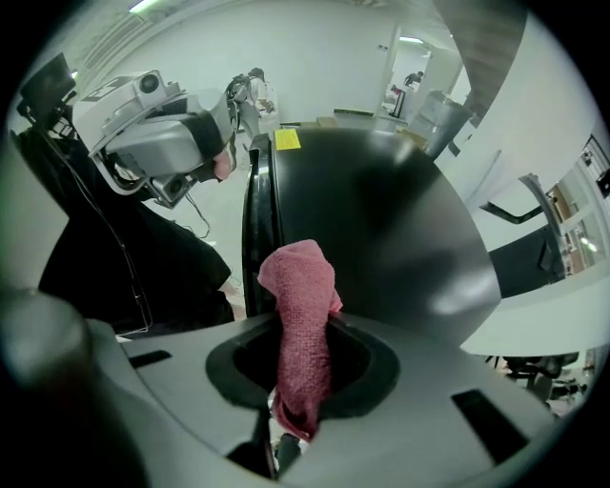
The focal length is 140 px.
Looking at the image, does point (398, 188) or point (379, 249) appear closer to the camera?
point (379, 249)

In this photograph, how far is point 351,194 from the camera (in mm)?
173

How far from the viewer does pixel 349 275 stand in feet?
0.450

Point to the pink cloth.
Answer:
[305,287]

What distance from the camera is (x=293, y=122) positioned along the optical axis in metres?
2.571

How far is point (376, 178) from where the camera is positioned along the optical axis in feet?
0.614

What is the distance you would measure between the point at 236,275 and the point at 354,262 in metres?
1.482

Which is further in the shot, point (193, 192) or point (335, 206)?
point (193, 192)

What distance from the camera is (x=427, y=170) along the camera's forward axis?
21.6cm

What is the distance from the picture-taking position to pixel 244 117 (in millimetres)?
1571

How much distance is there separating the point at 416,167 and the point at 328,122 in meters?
3.105

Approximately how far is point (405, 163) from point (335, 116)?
323.7cm

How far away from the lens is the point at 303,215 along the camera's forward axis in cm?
15.8

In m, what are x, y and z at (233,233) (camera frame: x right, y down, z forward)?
(-0.802, -0.081, 1.587)

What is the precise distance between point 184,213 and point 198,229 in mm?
461

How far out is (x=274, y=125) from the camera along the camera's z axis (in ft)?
7.099

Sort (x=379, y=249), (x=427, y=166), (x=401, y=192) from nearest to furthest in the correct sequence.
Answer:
(x=379, y=249), (x=401, y=192), (x=427, y=166)

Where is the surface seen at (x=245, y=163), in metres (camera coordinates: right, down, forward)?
(-0.930, -1.261, 2.087)
